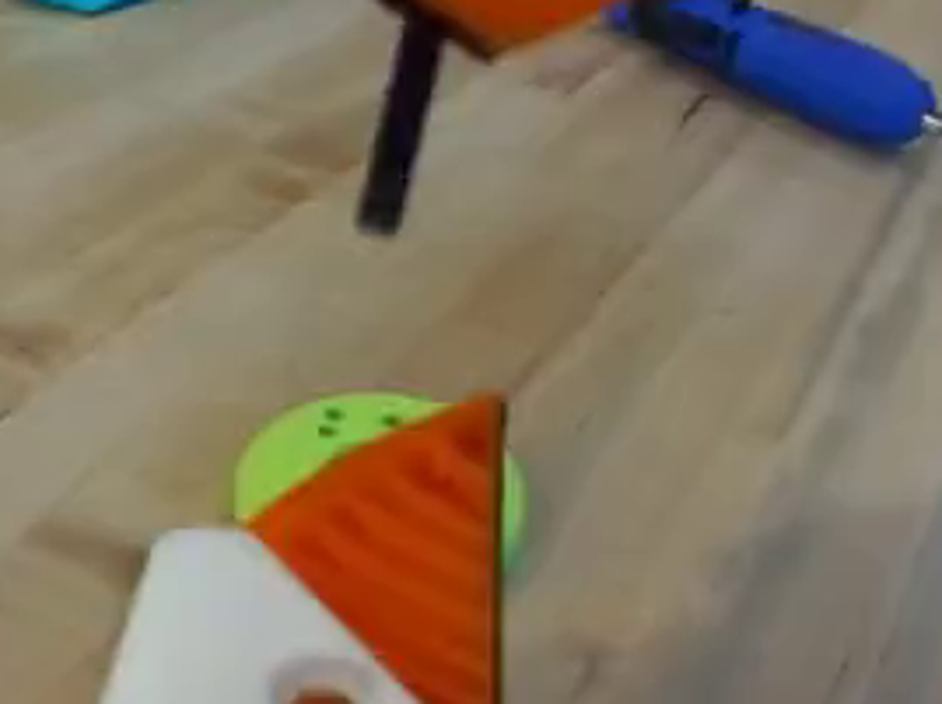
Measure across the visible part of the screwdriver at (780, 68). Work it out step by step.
Real span ~ 4.4 cm
Edge pixels: (767, 104), (799, 23)
Span in the image = sqrt((799 - 767)**2 + (104 - 23)**2) = 87 px
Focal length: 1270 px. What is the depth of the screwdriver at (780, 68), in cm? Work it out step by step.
Depth = focal length * real span / span in the image = 1270 * 4.4 / 87 = 64.2 cm
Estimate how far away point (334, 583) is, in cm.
12.6
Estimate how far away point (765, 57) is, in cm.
66.3
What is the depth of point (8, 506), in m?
0.389
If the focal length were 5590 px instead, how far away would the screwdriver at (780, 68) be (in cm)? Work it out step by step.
Depth = focal length * real span / span in the image = 5590 * 4.4 / 87 = 282.7 cm
